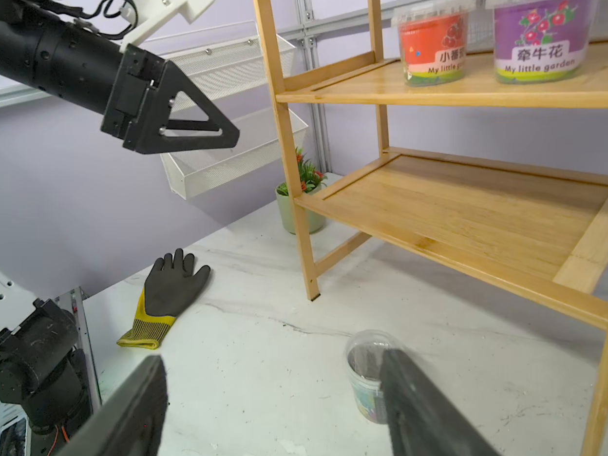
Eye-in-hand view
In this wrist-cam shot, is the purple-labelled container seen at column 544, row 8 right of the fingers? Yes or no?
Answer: yes
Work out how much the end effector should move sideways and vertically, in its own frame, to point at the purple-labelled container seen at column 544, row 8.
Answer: right 18.2 centimetres; up 8.7 centimetres
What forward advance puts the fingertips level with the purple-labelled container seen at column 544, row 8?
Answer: 18.5 centimetres
